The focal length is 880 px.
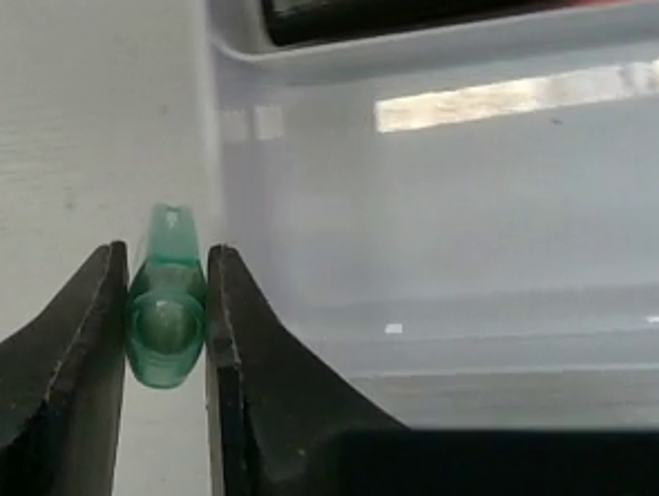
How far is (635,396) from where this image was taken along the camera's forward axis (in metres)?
0.257

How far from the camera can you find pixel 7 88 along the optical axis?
0.299m

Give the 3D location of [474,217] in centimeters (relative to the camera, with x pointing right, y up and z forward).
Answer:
(4.1, 0.9, 26.2)

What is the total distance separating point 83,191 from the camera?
0.295m

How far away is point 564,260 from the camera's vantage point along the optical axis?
0.257m

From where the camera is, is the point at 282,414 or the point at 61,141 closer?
the point at 282,414

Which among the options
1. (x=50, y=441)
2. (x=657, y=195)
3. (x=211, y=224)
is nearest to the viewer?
(x=50, y=441)

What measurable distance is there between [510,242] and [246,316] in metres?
0.162

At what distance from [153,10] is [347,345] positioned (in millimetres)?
126

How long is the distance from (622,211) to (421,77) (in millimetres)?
67

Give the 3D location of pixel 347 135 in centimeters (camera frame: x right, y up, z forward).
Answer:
(0.5, 3.5, 26.8)

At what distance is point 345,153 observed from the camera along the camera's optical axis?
26.9 centimetres

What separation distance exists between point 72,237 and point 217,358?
21.5 cm

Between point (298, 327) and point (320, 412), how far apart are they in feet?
0.639

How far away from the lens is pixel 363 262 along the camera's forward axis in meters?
0.271

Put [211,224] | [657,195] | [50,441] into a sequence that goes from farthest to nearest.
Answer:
1. [211,224]
2. [657,195]
3. [50,441]

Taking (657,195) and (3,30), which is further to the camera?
(3,30)

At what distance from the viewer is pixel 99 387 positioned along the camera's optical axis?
105mm

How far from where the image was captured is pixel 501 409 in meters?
0.266

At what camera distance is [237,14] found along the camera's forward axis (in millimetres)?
261

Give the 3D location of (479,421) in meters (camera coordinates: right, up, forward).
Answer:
(0.042, -0.050, 0.268)

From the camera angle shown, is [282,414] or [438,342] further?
[438,342]

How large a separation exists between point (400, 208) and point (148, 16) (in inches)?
4.16
